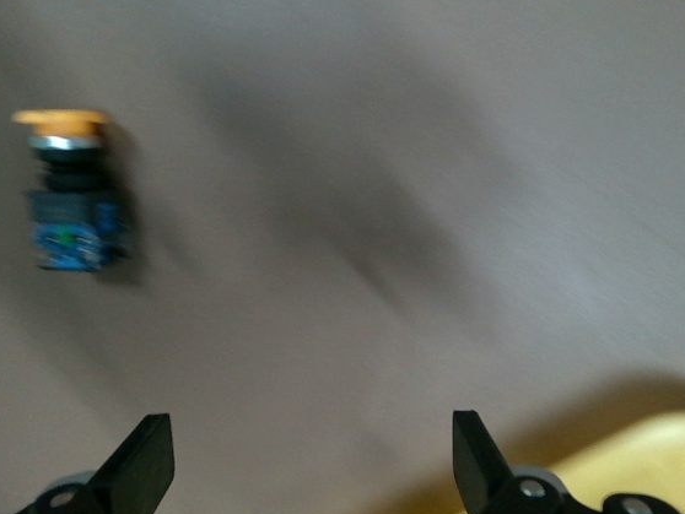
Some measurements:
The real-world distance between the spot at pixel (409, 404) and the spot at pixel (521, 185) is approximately 12.2 cm.
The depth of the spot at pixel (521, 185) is 21.6 cm.
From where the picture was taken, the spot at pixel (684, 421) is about 19.5 cm away.
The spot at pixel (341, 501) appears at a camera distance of 26.4 cm.
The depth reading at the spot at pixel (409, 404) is 24.6 cm.
